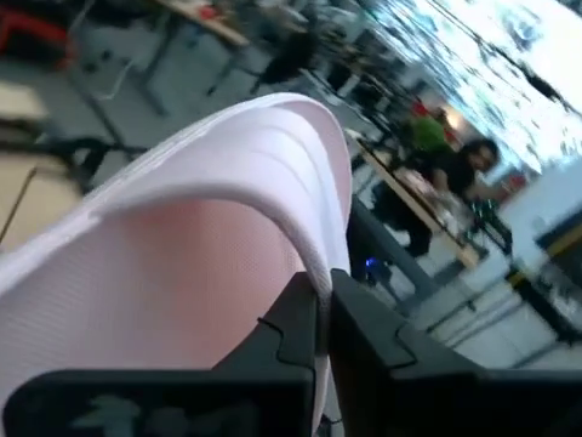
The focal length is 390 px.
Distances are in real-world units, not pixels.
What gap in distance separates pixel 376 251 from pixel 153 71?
2322 mm

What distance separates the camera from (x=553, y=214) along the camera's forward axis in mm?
3023

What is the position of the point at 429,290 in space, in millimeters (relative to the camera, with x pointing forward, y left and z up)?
(2607, -917, -478)

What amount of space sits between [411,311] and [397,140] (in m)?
1.194

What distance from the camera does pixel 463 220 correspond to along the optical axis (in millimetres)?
2786

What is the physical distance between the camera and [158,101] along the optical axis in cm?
312.4

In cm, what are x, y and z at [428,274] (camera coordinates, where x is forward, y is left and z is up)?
(266.5, -92.9, -38.2)

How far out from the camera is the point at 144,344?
0.470 ft

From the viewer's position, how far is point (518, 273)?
249.4 centimetres

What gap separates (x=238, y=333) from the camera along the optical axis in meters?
0.153

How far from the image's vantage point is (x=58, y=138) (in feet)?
2.169

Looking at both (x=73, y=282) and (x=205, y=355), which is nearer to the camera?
(x=73, y=282)

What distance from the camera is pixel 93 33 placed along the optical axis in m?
3.134

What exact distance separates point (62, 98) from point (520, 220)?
11.042 ft

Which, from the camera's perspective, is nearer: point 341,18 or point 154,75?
point 154,75

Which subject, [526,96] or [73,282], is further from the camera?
[526,96]

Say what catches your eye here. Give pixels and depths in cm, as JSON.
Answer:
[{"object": "slide", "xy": [314, 262], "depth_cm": 9.3}]

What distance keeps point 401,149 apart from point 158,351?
9.080 ft
